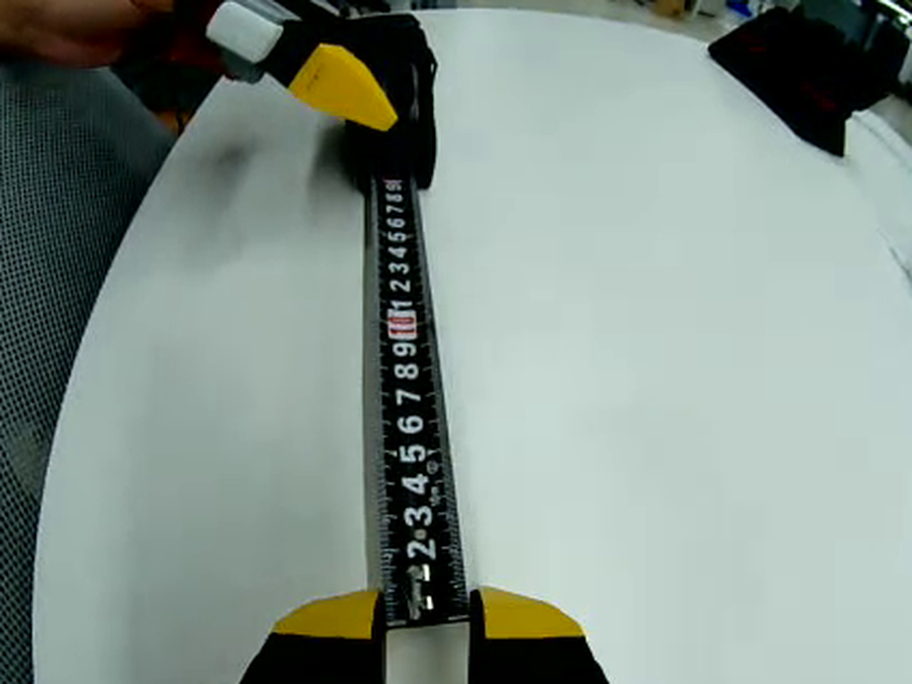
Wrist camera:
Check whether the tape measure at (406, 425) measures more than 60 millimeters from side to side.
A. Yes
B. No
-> B.
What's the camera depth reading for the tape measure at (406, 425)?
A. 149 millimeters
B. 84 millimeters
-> A.
